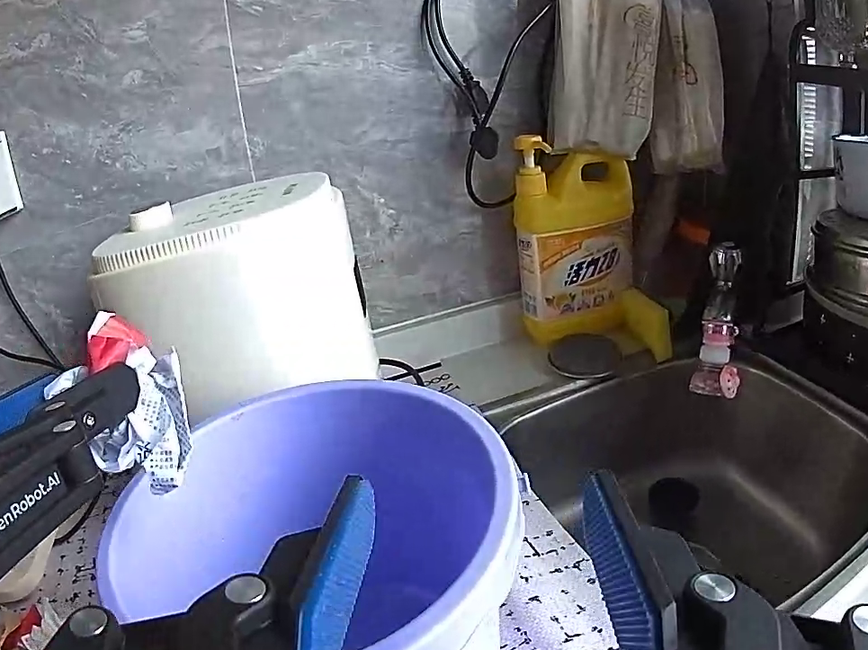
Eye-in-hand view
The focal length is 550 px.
Operator: If the aim is to nudge the white air fryer so it ends up further from the yellow detergent bottle at (573, 218), should the gripper contact the white air fryer on its left or right side from the camera's perspective?
Robot: right
Operator: If a line-scan sensor read this frame column by column starting from the right edge, which would it capture first, the yellow detergent bottle at (573, 218) or the white air fryer?
Robot: the yellow detergent bottle
Operator: A robot reported the yellow detergent bottle at (573, 218) as the more distant object compared with the white air fryer. Was that report accurate?
Robot: yes
